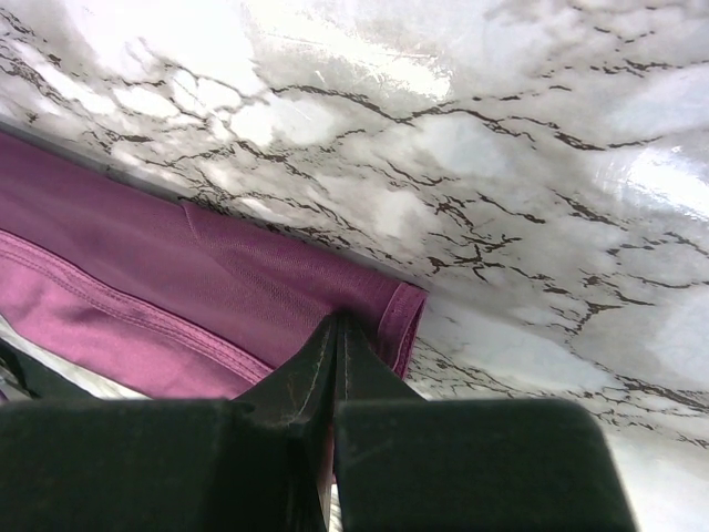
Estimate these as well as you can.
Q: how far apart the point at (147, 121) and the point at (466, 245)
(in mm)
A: 105 mm
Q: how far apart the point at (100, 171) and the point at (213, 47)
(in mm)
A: 83 mm
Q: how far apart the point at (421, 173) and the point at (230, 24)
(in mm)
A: 58 mm
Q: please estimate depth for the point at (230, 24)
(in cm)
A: 10.3 cm
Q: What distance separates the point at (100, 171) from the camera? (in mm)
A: 163 mm
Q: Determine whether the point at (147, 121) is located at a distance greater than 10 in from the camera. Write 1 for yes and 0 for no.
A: 0
